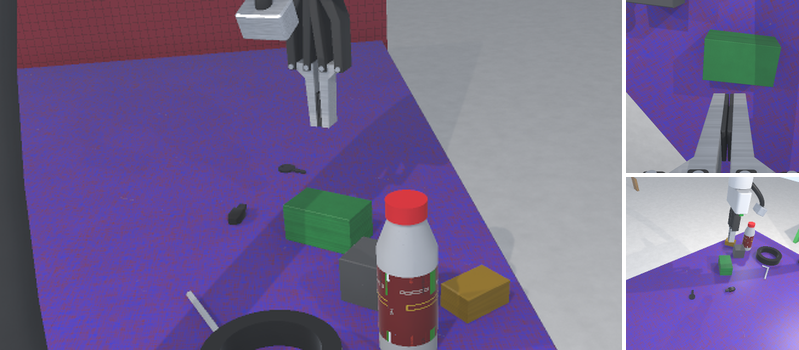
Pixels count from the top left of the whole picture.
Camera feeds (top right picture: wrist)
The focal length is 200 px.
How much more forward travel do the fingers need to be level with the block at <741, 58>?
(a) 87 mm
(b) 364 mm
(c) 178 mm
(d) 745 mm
a
